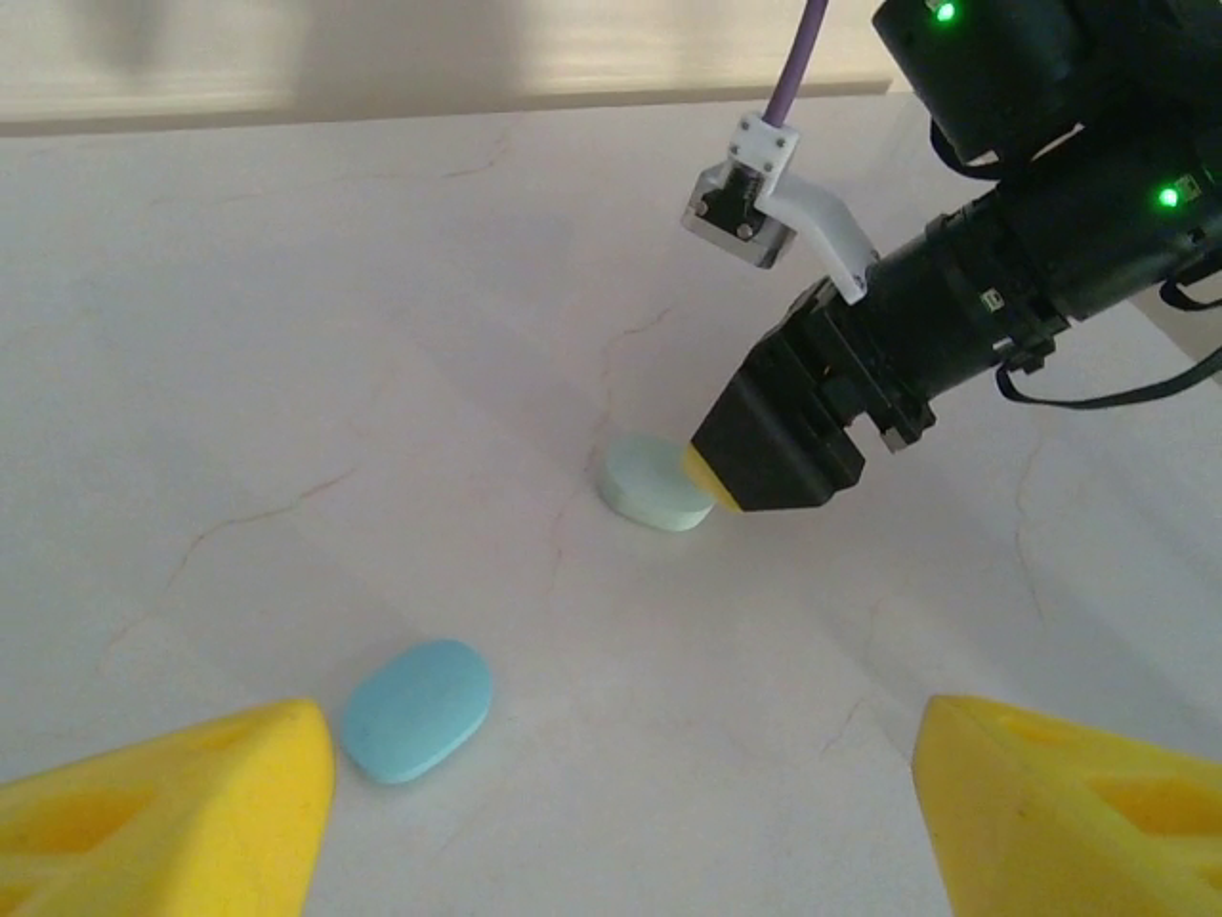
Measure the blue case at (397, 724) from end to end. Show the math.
True size ≈ 6.0 cm
Edge pixels: (349, 759), (486, 661)
Size in pixels = √((486 - 349)² + (759 - 661)²) = 168 px
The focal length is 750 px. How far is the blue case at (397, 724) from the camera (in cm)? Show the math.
Distance = focal length · true size / size in pixels = 750 · 6.0 / 168 = 26.8 cm
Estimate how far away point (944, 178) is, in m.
0.67
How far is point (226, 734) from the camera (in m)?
0.08
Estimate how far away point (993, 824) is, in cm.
7.4
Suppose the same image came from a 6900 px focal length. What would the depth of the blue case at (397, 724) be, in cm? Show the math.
Distance = focal length · true size / size in pixels = 6900 · 6.0 / 168 = 246.4 cm
